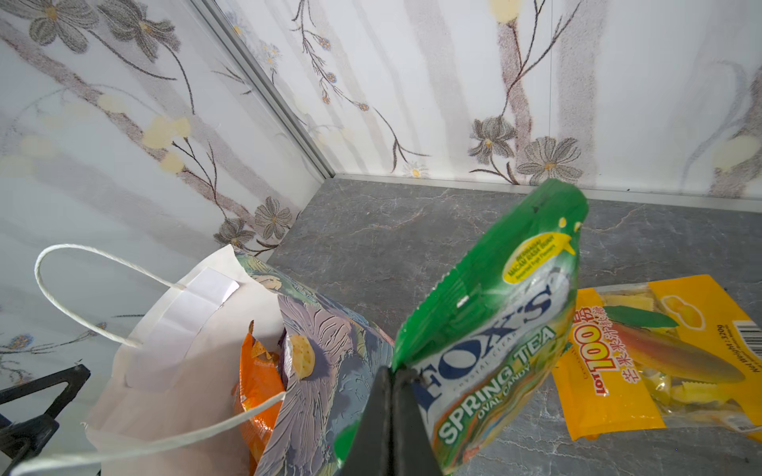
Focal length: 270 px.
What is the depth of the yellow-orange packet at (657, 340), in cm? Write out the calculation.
True span ≈ 13.7 cm
Opposite edges: (657, 281), (657, 428)
Span in pixels = 428 - 281 = 147 px
Depth = focal length × true span / span in pixels = 270 × 13.7 / 147 = 25.2 cm
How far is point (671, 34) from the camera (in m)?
0.293
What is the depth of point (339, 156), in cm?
75.5
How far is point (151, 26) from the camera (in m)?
0.495
